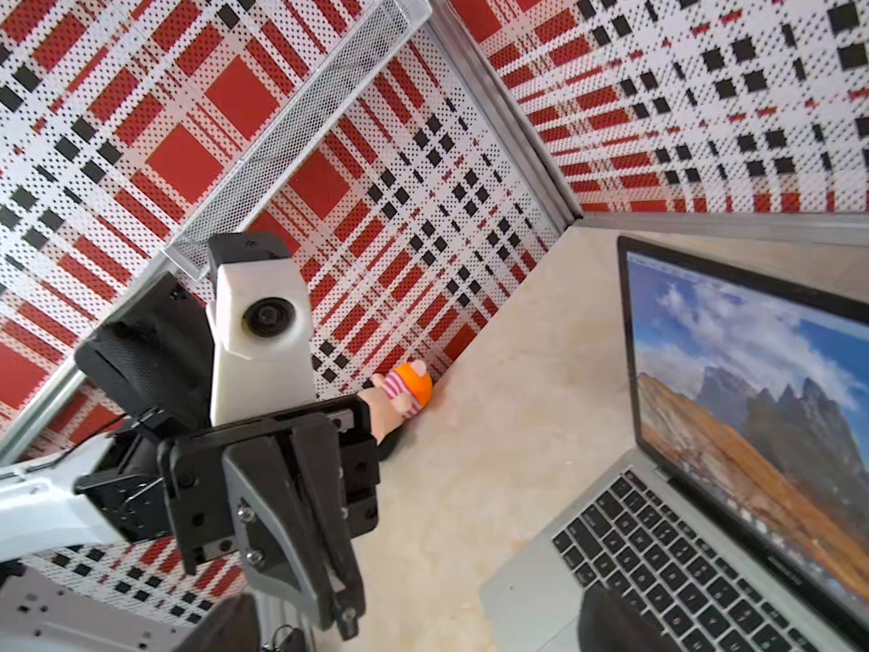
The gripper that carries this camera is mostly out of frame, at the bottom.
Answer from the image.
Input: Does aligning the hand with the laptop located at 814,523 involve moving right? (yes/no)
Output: yes
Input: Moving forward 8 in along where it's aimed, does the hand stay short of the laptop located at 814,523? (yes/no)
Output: no
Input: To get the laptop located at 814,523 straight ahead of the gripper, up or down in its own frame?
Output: down
